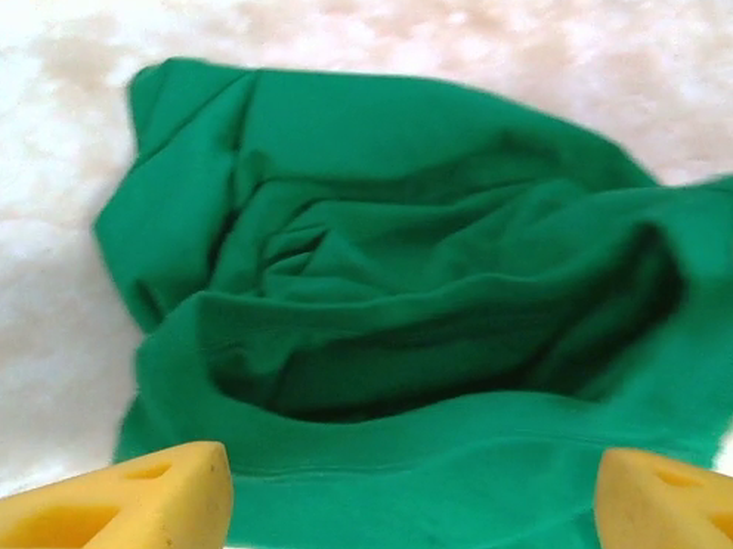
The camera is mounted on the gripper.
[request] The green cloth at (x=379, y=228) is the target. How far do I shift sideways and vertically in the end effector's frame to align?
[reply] Left by 0.7 inches; down by 1.9 inches.
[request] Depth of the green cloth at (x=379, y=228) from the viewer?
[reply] 12.3 inches.
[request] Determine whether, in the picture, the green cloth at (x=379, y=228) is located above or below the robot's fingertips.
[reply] Above.
